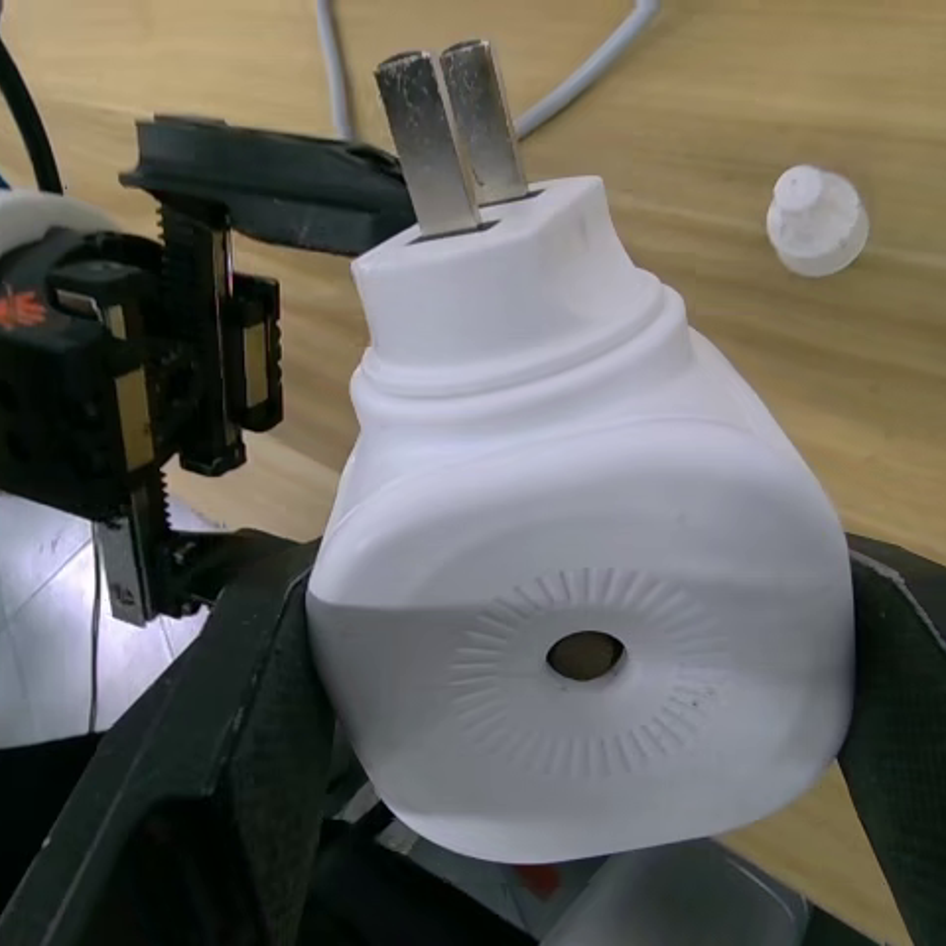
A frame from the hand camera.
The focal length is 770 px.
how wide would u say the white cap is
3.2 cm
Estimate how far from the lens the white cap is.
21.9 cm
